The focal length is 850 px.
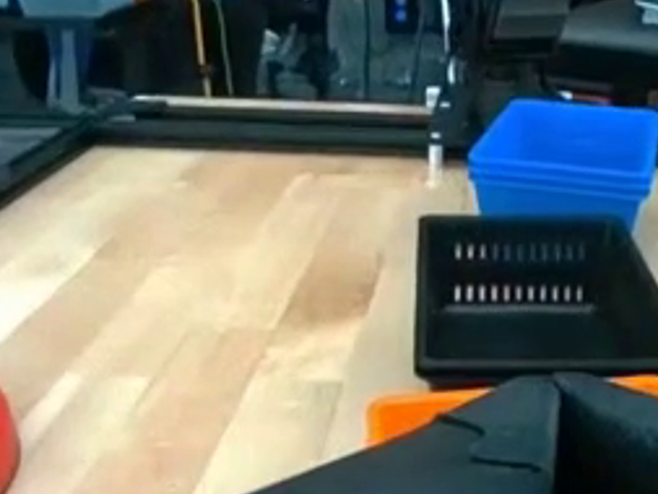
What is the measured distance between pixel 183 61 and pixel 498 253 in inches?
90.76

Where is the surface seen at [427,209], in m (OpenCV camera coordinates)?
(0.083, -0.031, 0.686)

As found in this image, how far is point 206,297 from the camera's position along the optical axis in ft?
1.825

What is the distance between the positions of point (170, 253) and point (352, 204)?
160mm

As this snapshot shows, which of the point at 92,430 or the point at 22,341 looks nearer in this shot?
the point at 92,430

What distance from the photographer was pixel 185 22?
2655 millimetres

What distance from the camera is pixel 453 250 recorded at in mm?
502

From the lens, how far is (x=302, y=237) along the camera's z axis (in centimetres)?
63.8

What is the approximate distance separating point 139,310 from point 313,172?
28.1 cm

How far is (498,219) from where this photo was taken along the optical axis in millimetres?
498

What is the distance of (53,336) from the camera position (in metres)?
0.518

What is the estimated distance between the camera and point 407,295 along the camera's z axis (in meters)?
0.547

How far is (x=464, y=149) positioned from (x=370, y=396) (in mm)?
415

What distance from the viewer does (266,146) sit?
2.770 feet

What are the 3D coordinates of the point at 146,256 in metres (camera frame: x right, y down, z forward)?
(-0.123, 0.007, 0.618)

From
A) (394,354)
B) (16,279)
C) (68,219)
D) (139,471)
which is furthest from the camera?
(68,219)

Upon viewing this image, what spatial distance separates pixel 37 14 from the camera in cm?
214.7

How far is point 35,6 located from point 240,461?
6.470ft

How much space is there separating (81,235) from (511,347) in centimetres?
34.8

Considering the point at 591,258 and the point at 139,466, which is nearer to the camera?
the point at 139,466

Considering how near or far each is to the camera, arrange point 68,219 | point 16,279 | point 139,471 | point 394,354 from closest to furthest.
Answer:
point 139,471 < point 394,354 < point 16,279 < point 68,219

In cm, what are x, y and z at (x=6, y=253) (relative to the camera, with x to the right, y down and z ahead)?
(-22.0, 0.5, 63.3)

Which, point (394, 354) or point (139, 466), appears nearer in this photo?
point (139, 466)
